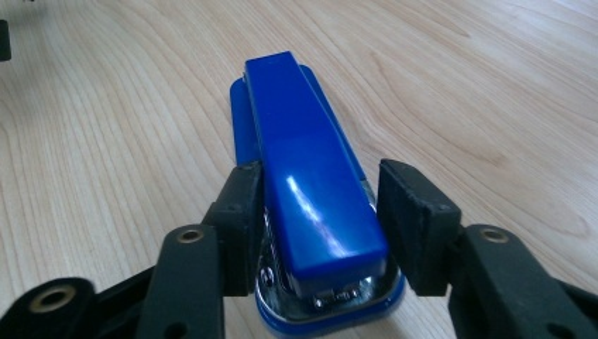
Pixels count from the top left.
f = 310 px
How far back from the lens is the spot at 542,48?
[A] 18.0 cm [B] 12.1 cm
[A] 18.0 cm
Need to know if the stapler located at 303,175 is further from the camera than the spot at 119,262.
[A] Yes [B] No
[B] No
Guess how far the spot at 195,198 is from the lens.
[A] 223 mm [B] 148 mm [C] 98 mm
[B] 148 mm
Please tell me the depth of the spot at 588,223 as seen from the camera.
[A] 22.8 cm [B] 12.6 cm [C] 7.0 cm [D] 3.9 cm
[B] 12.6 cm
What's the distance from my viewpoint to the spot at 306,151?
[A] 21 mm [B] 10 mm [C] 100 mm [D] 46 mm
[C] 100 mm
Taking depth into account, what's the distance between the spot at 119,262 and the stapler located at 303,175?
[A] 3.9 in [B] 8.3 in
[A] 3.9 in
